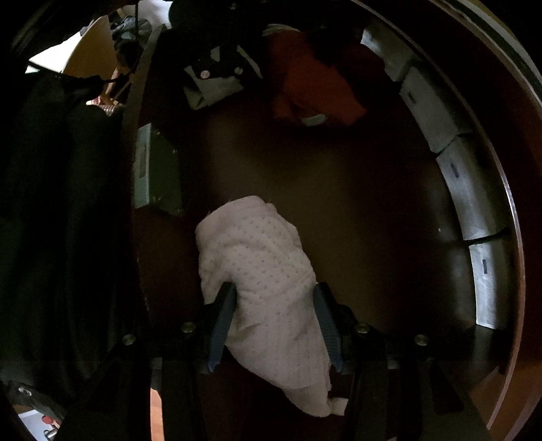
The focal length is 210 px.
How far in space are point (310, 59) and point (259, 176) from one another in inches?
4.94

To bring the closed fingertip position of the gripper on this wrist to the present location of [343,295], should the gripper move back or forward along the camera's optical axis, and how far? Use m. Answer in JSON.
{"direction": "forward", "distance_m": 0.028}

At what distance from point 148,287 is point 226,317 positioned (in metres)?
0.041

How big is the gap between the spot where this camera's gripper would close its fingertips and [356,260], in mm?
74

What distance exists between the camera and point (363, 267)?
0.518ft

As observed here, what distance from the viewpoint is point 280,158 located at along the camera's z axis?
17.5cm

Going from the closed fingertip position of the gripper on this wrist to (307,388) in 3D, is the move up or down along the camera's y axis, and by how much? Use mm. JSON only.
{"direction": "down", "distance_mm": 57}

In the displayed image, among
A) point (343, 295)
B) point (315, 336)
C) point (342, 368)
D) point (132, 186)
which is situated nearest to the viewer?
point (342, 368)

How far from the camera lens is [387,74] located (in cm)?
17.8

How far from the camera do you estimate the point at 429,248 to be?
0.153 meters

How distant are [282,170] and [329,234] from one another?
0.221ft

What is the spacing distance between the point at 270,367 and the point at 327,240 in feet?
0.342

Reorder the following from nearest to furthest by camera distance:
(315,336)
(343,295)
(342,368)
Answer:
(342,368), (315,336), (343,295)

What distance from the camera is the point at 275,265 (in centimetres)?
11.2

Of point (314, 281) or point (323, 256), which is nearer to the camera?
point (314, 281)

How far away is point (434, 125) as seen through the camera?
0.152 meters

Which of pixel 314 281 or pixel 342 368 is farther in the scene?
pixel 314 281

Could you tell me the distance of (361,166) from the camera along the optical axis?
0.551 feet

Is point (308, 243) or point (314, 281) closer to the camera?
point (314, 281)

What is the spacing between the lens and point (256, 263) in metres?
0.112

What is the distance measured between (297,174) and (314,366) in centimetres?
14.6

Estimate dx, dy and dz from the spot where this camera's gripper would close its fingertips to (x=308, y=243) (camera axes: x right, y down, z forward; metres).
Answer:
(0.027, -0.029, 0.035)

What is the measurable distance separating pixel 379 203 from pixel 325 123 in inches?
3.34

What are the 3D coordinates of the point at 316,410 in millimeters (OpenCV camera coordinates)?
(29, 118, 100)

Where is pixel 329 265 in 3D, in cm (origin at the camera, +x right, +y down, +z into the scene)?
(4.4, 2.5, 16.1)

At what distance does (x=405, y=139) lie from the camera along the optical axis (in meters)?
0.168

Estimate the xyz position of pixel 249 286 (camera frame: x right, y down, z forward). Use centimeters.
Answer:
(-1.3, 2.8, 10.9)
